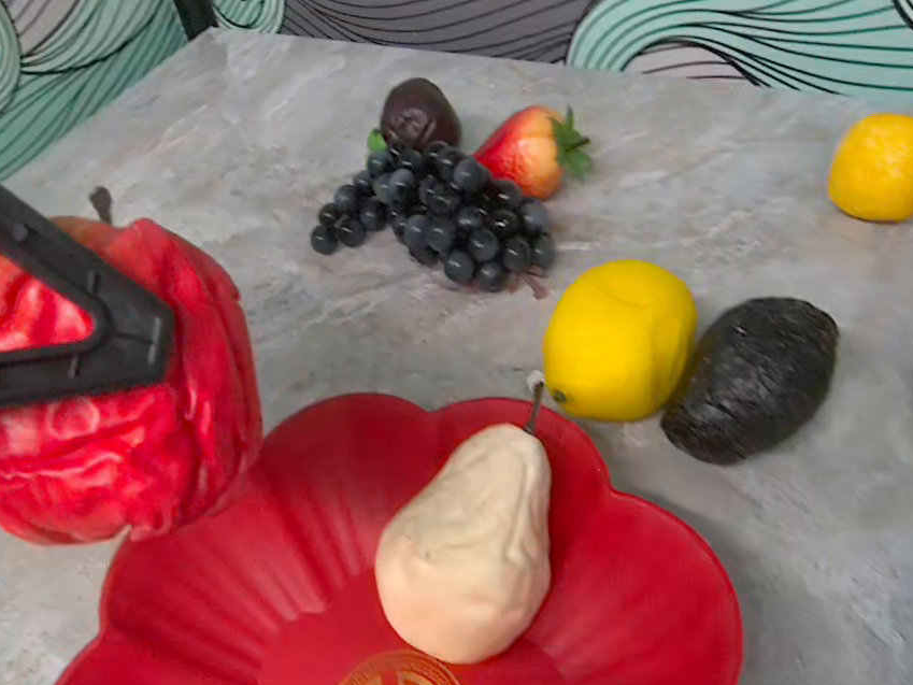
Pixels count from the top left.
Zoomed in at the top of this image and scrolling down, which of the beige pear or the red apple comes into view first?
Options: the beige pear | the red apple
the red apple
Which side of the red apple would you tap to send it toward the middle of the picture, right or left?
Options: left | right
left
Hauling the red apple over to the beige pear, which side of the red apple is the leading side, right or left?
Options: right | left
right
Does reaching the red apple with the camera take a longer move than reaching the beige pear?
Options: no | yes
no
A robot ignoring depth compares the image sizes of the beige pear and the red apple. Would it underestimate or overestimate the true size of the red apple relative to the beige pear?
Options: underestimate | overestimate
overestimate
